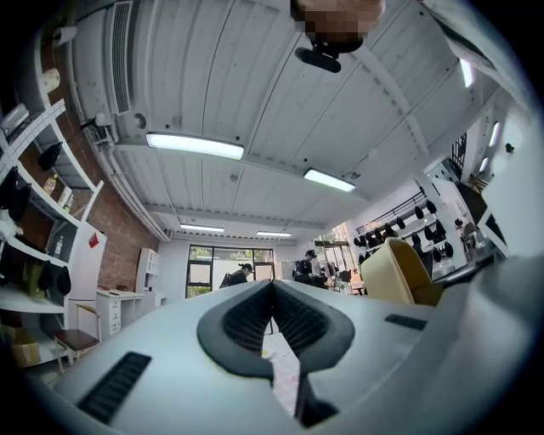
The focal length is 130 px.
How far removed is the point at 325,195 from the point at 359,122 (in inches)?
73.20

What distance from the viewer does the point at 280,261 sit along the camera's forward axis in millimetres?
5480

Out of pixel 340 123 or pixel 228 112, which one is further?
pixel 340 123

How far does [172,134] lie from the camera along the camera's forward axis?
42.84 inches

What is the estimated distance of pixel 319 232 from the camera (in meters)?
5.137

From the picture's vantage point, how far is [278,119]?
146.2cm

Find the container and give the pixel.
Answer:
[399,273]

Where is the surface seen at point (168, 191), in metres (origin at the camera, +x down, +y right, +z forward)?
(-0.575, -2.267, 2.365)

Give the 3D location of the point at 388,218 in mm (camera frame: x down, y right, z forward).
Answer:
(69, 6550, 5706)

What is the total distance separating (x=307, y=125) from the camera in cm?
155.3

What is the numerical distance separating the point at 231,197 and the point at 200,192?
2.331 feet

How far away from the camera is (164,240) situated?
3.794m

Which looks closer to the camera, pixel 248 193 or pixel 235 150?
pixel 235 150

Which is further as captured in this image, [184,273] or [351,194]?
[184,273]

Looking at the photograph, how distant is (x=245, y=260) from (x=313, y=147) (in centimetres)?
486.2

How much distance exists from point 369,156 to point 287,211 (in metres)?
2.412

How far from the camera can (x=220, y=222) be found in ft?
12.637

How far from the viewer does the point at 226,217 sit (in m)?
3.435
